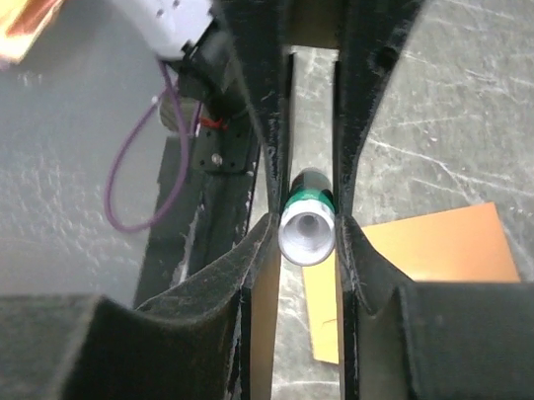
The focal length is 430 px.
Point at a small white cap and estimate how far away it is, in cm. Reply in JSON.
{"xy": [306, 226], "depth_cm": 14.3}
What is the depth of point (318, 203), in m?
0.144
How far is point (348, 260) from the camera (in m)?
0.099
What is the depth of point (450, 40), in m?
0.560
